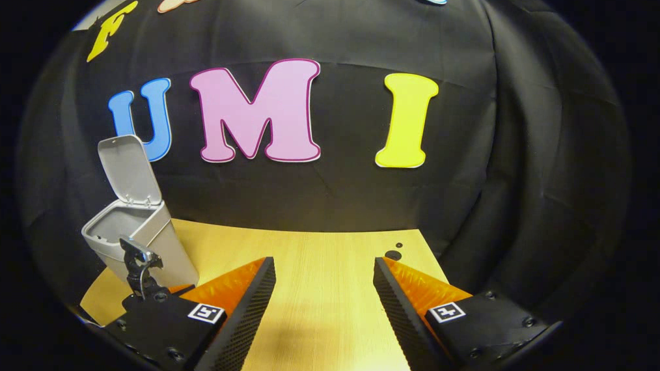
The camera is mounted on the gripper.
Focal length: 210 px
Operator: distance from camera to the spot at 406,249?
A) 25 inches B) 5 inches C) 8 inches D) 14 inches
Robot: A
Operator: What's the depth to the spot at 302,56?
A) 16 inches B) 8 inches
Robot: A
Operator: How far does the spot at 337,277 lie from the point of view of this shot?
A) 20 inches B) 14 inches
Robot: A
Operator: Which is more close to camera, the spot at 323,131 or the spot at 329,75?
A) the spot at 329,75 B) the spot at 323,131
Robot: A
